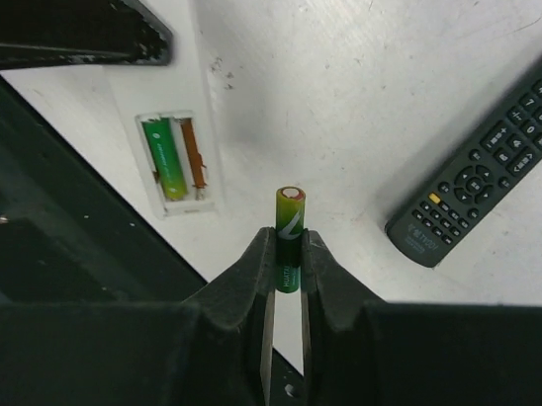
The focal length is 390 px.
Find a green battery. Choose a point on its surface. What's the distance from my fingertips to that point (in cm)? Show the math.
Where the fingertips would meet: at (287, 236), depth ≈ 14.9 cm
Green battery: at (157, 131), depth ≈ 16.0 cm
Forward = object depth - fingertip depth = 16.0 - 14.9 = 1.1 cm
Right of the fingertips ≈ -5.4 cm
Down from the fingertips ≈ -4.2 cm
Straight-line distance = √(forward² + right² + down²) = √(1.1² + (-5.4)² + (-4.2)²) = 6.9 cm
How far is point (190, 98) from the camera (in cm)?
15.2
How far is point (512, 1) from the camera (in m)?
0.24
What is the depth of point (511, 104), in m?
0.24
